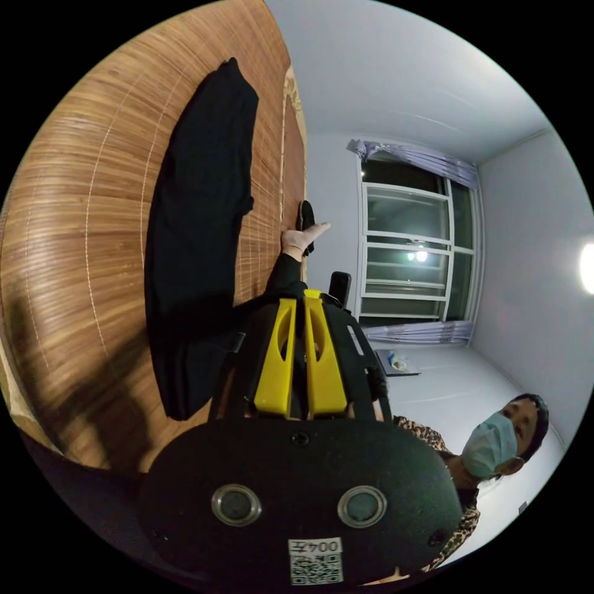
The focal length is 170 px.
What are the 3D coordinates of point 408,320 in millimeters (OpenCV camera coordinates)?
(1779, 288, 2495)

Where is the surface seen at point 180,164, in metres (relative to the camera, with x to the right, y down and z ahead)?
(-0.172, -0.202, 0.170)

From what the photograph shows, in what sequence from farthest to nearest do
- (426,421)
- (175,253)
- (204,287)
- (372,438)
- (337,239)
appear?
(337,239)
(426,421)
(204,287)
(175,253)
(372,438)

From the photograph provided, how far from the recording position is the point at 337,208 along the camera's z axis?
2.134m

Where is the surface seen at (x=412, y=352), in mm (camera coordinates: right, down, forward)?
(1720, 746, 2256)

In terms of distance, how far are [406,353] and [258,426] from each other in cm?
281.5

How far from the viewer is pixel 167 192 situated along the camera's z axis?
0.166 metres

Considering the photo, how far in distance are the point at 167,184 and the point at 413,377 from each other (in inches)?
98.32

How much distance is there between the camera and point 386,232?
2.160 m

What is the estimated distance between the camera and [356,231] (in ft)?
7.145

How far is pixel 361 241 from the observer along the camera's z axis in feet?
7.190

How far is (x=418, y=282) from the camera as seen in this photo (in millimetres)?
2327

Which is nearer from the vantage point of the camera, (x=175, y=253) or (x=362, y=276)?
(x=175, y=253)

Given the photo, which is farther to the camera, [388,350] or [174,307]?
[388,350]

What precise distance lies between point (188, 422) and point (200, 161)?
0.448 m

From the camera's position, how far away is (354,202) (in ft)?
6.849

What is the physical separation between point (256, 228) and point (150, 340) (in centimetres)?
43.1

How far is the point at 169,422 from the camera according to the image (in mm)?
184

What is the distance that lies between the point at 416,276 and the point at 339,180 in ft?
5.931

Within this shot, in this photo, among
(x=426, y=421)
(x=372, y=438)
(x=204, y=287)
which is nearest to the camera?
(x=372, y=438)

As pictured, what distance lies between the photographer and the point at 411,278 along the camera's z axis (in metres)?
2.337

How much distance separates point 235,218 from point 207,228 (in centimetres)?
9.9
